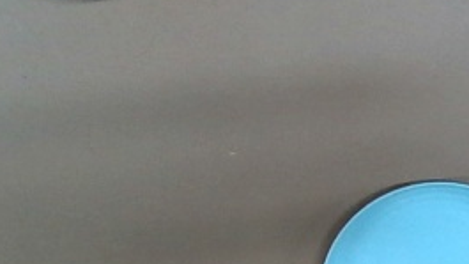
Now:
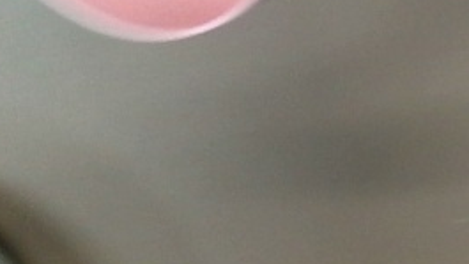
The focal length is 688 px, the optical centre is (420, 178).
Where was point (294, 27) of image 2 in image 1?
[139, 13]
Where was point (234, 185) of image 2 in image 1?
[74, 113]
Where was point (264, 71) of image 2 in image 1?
[114, 38]
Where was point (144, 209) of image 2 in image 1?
[1, 124]
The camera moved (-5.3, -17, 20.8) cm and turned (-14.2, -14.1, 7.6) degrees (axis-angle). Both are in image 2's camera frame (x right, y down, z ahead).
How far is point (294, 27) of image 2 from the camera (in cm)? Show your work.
Match in image 1: (139, 13)
Lens distortion: small
With the camera's turn undone = (139, 13) rotated by (14.2, 14.1, -7.6) degrees = (276, -133)
Disparity in y = -133 - 27 = -160 px
Pixels from centre = -133 - 178 = -311 px
Depth = (focal length * move down - pixels from centre * move ahead) / disparity = (688 * (-17) - (-311) * 20.8) / (-160) = (-11696 - (-6468.8)) / (-160) = -5227.2 / (-160) = 32.7 cm
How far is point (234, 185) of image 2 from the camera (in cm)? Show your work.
Match in image 1: (74, 113)
Lens distortion: small
With the camera's turn undone = (74, 113) rotated by (14.2, 14.1, -7.6) degrees = (240, -18)
Disparity in y = -18 - 185 = -203 px
Pixels from centre = -18 - 178 = -196 px
Depth = (focal length * move down - pixels from centre * move ahead) / disparity = (688 * (-17) - (-196) * 20.8) / (-203) = (-11696 - (-4076.8)) / (-203) = -7619.2 / (-203) = 37.5 cm
